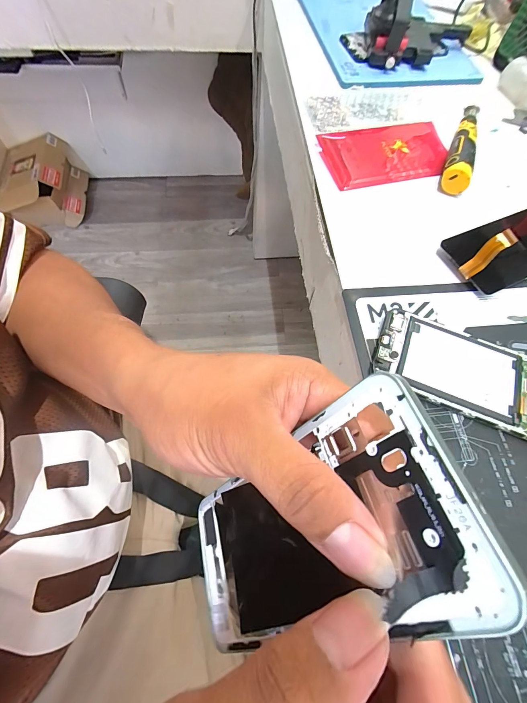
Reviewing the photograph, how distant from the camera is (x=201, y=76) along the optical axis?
0.958m

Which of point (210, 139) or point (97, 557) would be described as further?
point (210, 139)

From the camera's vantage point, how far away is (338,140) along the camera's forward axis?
1.250ft

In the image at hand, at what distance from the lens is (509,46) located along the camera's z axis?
0.453 meters

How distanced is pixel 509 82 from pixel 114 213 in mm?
1384

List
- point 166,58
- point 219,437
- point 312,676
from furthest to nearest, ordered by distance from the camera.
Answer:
point 166,58
point 219,437
point 312,676

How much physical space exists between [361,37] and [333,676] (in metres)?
0.692

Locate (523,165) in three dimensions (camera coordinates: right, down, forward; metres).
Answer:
(0.321, -0.229, 0.382)

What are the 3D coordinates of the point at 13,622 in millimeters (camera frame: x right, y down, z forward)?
(-163, 177, 202)

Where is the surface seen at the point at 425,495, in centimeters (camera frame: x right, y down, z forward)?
(5.0, 4.4, 9.5)

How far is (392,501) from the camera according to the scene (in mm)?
104

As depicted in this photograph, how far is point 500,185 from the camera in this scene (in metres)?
0.369

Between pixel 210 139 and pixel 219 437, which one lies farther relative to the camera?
pixel 210 139

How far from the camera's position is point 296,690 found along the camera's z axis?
3.05 inches

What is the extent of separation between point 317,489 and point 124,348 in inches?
5.05

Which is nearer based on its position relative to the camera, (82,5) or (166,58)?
(82,5)

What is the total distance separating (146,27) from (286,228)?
680 millimetres

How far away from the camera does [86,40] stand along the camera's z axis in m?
0.610

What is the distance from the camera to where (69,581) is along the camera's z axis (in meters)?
0.221

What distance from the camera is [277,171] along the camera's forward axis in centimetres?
98.4

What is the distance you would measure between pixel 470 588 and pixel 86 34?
93.9 cm

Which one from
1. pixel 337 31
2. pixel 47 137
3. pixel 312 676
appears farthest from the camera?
pixel 47 137
